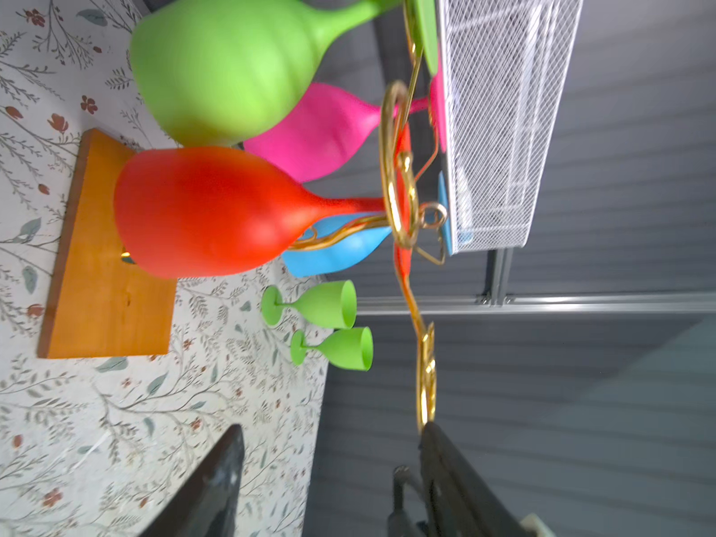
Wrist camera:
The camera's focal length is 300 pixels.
Prompt: Tell me the distance between the camera and the point at (253, 98).
Response: 17.2 cm.

Prompt: I'm trying to figure out if the point at (322, 494) or the point at (206, 23) is closer to the camera. Which?
Response: The point at (206, 23).

Prompt: The point at (306, 140) — depth?
Response: 25.4 cm.

Prompt: The point at (52, 50) closer than 10 cm to the lens? (yes/no)
Response: No.

Prompt: how far away is the point at (602, 92) from the camera in this shot
Response: 42.9 cm.

Prompt: Where along the depth axis is the point at (643, 264), counting from the camera?
Response: 69.6 cm.

Prompt: If I drew a straight line from the point at (206, 23) to the point at (306, 140), how long would it be?
Response: 10.9 cm.

